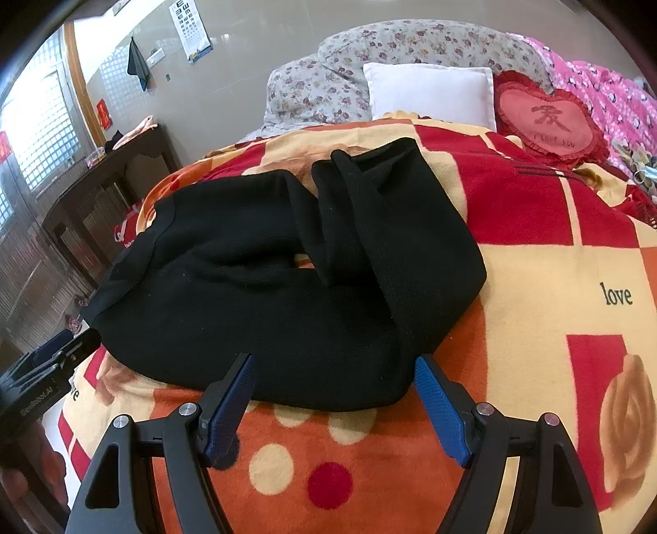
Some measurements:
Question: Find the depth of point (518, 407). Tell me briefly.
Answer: From the lens, point (518, 407) is about 12.0 centimeters away.

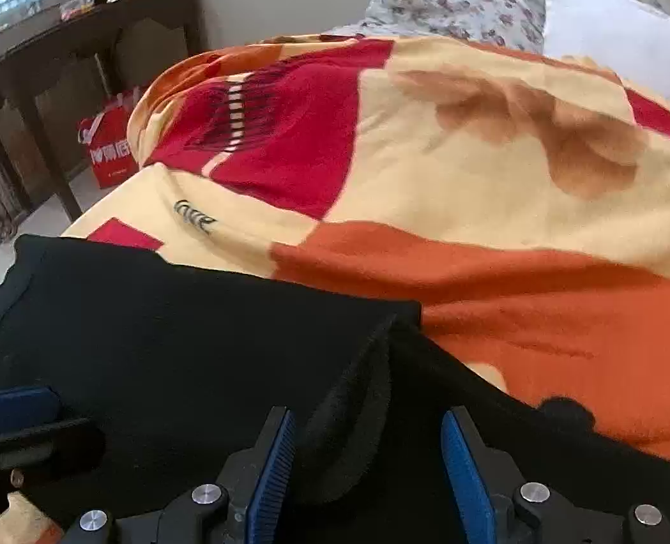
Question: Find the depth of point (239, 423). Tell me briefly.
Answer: From the lens, point (239, 423) is about 14.1 centimeters away.

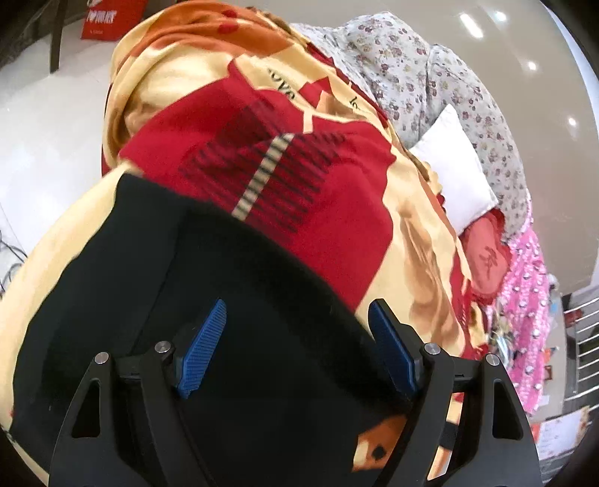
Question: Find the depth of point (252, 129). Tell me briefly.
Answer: From the lens, point (252, 129) is about 15.7 centimeters away.

